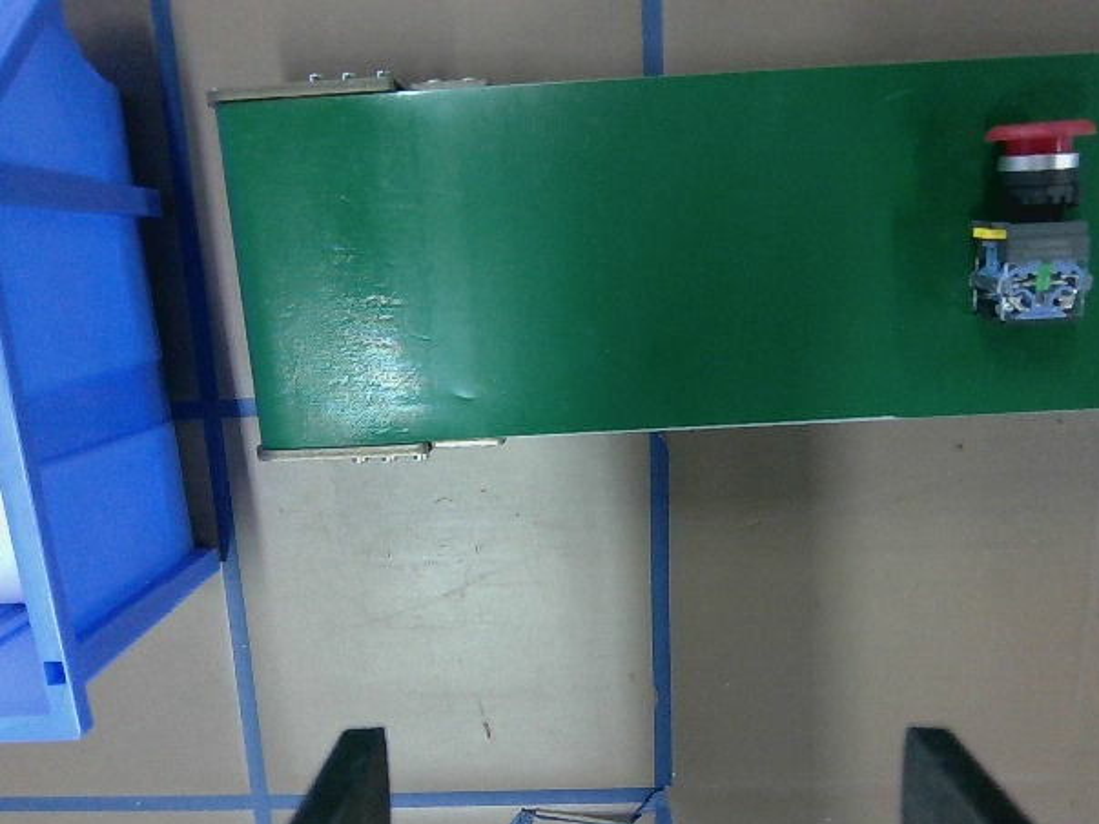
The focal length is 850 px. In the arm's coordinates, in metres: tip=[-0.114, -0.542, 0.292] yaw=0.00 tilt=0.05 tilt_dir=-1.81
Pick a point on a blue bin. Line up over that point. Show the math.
Blue bin: pixel (99, 556)
Spot straight below the gripper: (621, 456)
Offset right in the picture: about -0.236 m
Offset up in the picture: about -0.025 m
Picture right, in the arm's axes = (cos(yaw), sin(yaw)) = (cos(0.00), sin(0.00)) = (1.000, 0.000)
Picture up, in the arm's axes = (-sin(yaw), cos(yaw)) = (0.000, 1.000)
Move = offset right * picture right + offset up * picture up = -0.236 * (1.000, 0.000) + (-0.025) * (0.000, 1.000) = (-0.236, -0.025) m
Target = tip + move = (-0.114, -0.542) + (-0.236, -0.025) = (-0.350, -0.567) m
Distance to move = sqrt((-0.236)^2 + (-0.025)^2) = 0.237 m
Lined up before the move (within 0.02 m)? 0.237 >= 0.02, so no
